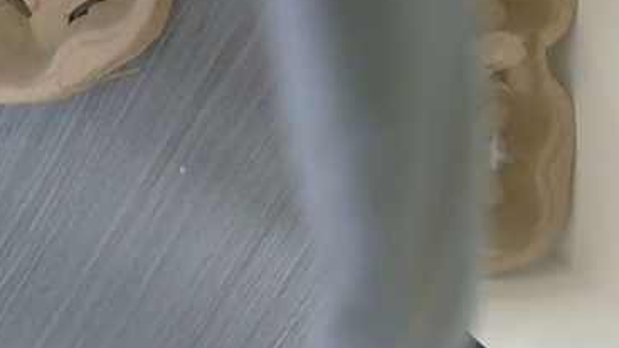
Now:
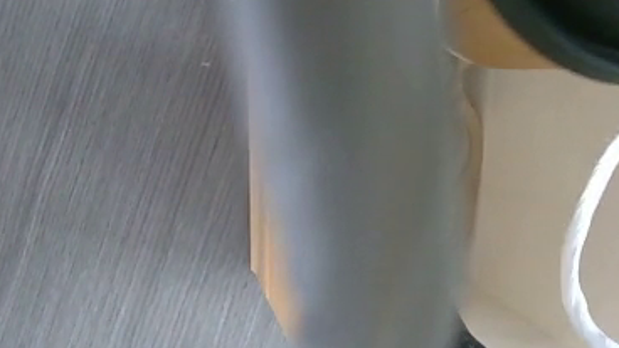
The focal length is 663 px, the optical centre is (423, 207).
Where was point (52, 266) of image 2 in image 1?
[273, 55]
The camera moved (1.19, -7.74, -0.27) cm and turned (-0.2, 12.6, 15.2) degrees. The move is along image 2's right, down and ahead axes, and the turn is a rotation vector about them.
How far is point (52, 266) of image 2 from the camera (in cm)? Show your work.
In image 1: (273, 55)
Lens distortion: small
With the camera's turn undone = (273, 55) rotated by (0.2, -12.6, -15.2) degrees = (71, 108)
Parallax in y = 108 − 266 = -158 px
Pixels from centre = 108 − 207 = -99 px
Depth = (focal length × move down − pixels from centre × move ahead) ÷ parallax = (663 × (-7.74) − (-99) × (-0.27)) ÷ (-158) = (-5131.62 − 26.73) ÷ (-158) = -5158.35 ÷ (-158) = 32.6 cm
